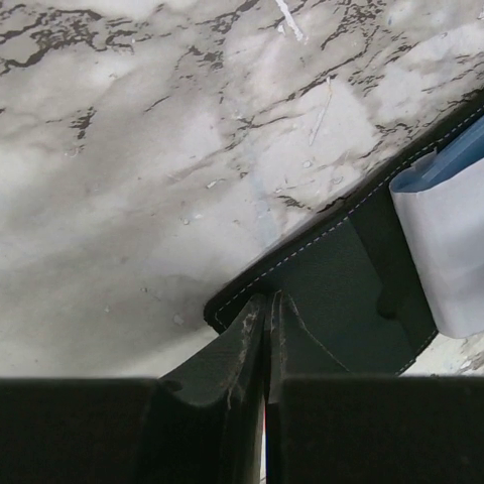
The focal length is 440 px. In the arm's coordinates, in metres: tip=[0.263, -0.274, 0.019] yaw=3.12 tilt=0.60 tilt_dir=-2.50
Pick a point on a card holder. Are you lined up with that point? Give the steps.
Card holder: pixel (340, 266)
Where the gripper would land if it went straight down: (263, 293)
Error right in the image ≈ 0.029 m
Error up in the image ≈ 0.006 m
Image right, in the arm's axes = (cos(yaw), sin(yaw)) = (cos(3.12), sin(3.12)) = (-1.000, 0.022)
Image up, in the arm's axes = (-sin(yaw), cos(yaw)) = (-0.022, -1.000)
Move = error right × image right + error up × image up = 0.029 × (-1.000, 0.022) + 0.006 × (-0.022, -1.000) = (-0.029, -0.005) m
New position = tip + move = (0.263, -0.274) + (-0.029, -0.005) = (0.234, -0.279) m
Distance to move = √((-0.029)² + (-0.005)²) = 0.029 m
Lined up (within 0.02 m)? 0.029 ≥ 0.02, so no
